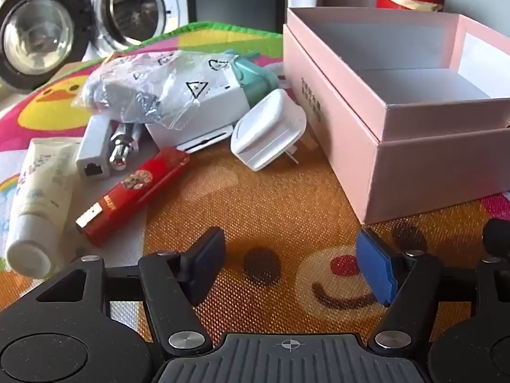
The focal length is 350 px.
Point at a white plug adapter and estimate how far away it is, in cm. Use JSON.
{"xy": [268, 131], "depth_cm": 19.4}
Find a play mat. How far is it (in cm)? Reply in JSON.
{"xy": [270, 214], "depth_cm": 18.6}
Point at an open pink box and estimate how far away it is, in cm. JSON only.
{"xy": [452, 153], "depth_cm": 16.4}
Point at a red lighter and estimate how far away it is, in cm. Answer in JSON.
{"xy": [132, 195], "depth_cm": 17.8}
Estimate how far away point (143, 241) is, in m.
0.167
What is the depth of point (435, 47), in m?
0.357
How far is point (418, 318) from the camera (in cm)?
6.5
